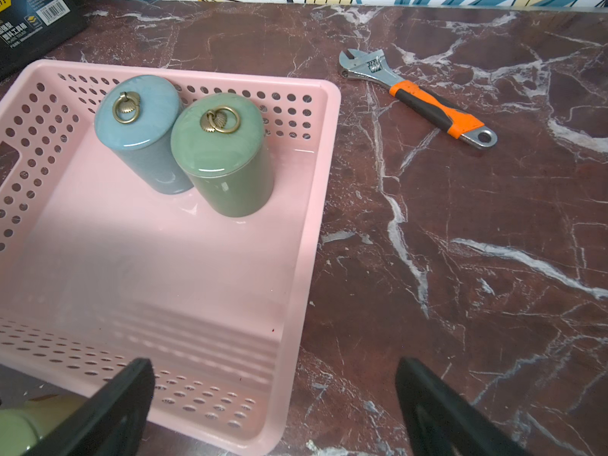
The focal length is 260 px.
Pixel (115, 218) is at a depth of twenty-seven centimetres.
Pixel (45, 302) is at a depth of twenty-four centimetres.
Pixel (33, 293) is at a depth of twenty-four centimetres.
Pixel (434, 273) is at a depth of twenty-five centimetres.
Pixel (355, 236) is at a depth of twenty-seven centimetres.
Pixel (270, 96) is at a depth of twenty-four centimetres.
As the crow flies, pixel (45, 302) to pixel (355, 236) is thirty-three centimetres.
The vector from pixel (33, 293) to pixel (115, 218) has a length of eleven centimetres.
